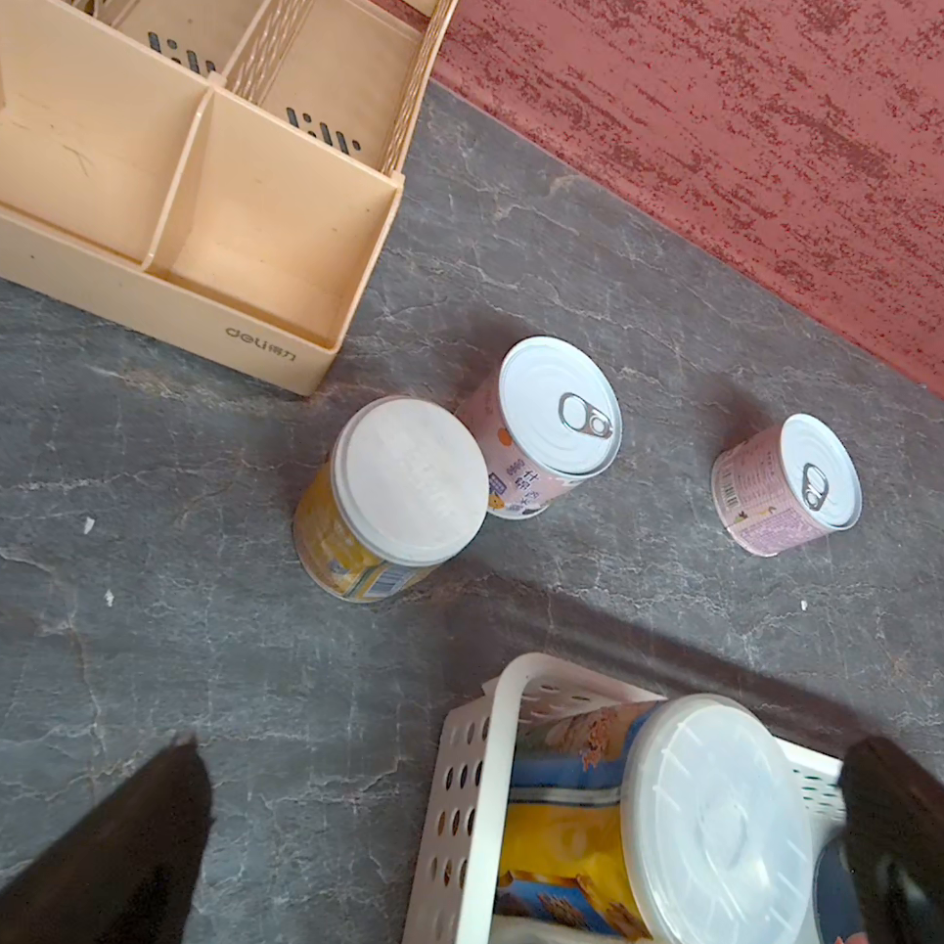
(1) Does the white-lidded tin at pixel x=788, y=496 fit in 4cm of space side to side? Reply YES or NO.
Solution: NO
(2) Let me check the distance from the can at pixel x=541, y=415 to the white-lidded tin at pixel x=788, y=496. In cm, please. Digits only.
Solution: 18.4
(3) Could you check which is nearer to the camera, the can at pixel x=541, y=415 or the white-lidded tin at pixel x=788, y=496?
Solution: can
